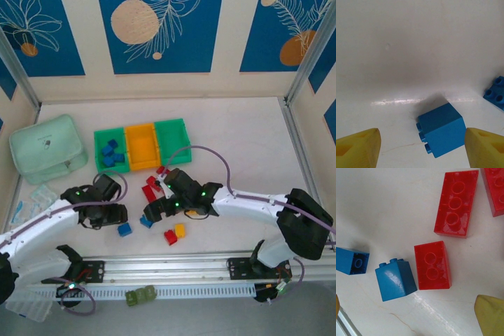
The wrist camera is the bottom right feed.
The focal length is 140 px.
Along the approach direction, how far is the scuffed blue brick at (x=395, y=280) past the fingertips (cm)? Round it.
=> 5 cm
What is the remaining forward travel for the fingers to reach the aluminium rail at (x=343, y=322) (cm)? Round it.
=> 8 cm
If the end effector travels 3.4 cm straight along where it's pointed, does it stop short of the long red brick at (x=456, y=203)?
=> yes
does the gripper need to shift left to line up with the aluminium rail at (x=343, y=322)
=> yes
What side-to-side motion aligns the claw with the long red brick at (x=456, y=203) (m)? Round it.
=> right by 0.05 m
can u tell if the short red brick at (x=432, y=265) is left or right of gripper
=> right
